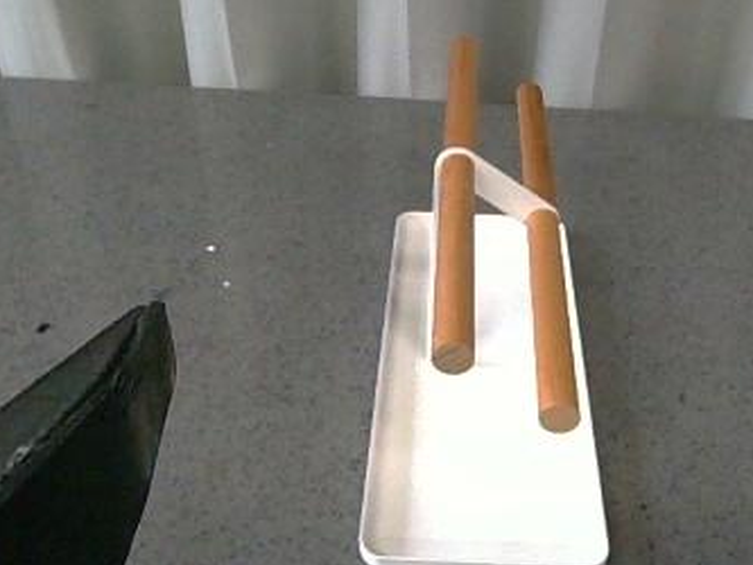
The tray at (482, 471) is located 34.4 cm from the end effector's fingertips.
